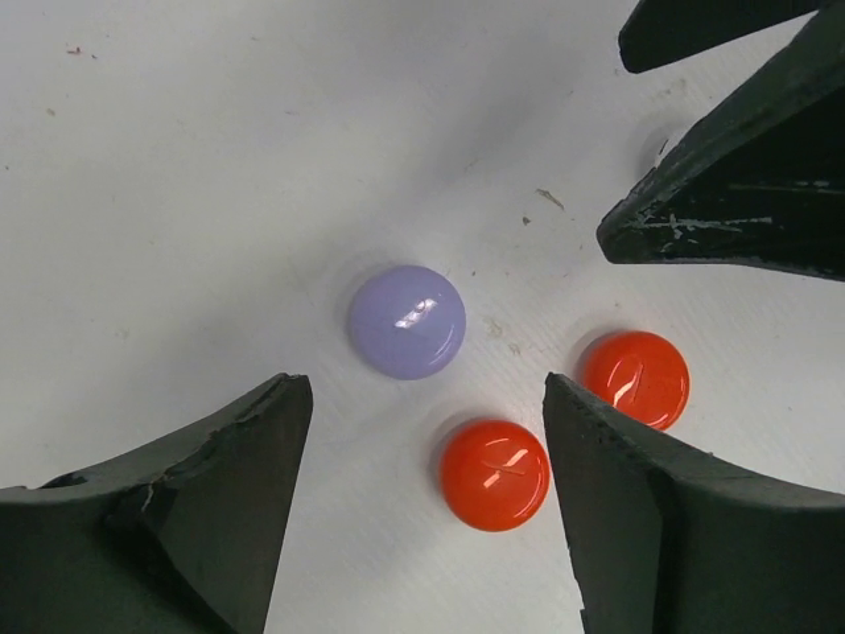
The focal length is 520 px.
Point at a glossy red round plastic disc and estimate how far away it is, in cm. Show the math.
Pixel: (494, 465)
Edge pixels: (495, 420), (495, 530)
Size in the image = 530 - 420 = 110 px
Actual size: about 4.7 cm
Depth = focal length * actual size / size in the image = 520 * 4.7 / 110 = 22.2 cm
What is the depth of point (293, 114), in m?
0.229
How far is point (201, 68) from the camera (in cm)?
22.4
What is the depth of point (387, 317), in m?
0.222
